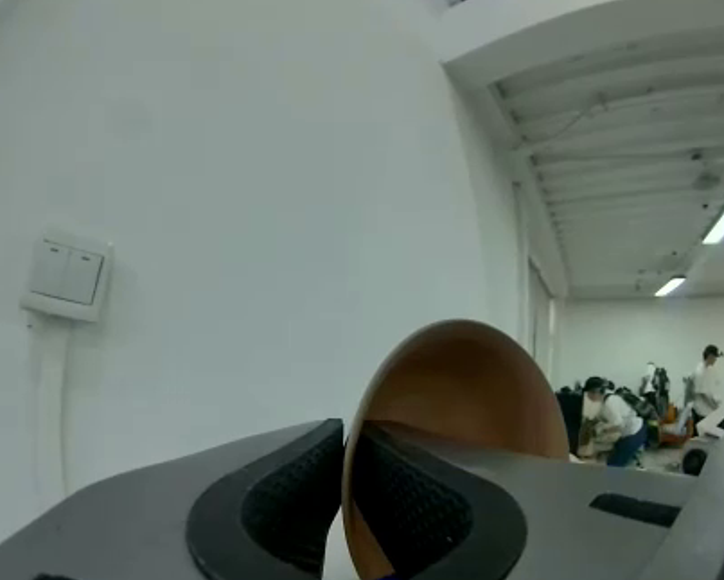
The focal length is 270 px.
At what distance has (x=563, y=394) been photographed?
2.949 meters

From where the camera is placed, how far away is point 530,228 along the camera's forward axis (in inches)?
89.73

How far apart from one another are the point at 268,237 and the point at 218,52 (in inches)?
12.68

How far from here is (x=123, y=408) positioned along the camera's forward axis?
23.3 centimetres

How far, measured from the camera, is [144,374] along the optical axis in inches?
10.13

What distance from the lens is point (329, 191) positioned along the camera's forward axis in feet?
1.578

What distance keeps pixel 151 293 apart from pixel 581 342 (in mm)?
5811

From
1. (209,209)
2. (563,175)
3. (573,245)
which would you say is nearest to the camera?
(209,209)

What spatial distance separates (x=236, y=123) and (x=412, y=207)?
0.469m

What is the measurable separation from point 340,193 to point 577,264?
14.678ft

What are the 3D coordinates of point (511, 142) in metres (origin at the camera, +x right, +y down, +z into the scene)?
(0.891, -0.866, 1.398)

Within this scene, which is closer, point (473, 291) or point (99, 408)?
point (99, 408)

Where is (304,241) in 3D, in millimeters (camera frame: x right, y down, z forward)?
(-94, -81, 437)

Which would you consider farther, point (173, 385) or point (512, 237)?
point (512, 237)

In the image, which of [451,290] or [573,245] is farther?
[573,245]

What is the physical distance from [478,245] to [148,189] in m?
1.074

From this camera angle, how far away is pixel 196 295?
310 millimetres

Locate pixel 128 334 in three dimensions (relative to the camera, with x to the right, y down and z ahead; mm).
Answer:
(-268, 52, 248)

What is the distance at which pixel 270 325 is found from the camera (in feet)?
1.270

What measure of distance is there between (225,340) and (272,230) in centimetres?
17.6

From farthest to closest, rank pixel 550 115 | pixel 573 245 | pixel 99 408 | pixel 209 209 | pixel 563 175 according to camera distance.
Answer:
1. pixel 573 245
2. pixel 563 175
3. pixel 550 115
4. pixel 209 209
5. pixel 99 408

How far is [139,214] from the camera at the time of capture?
0.843 feet

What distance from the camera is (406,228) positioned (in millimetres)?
663
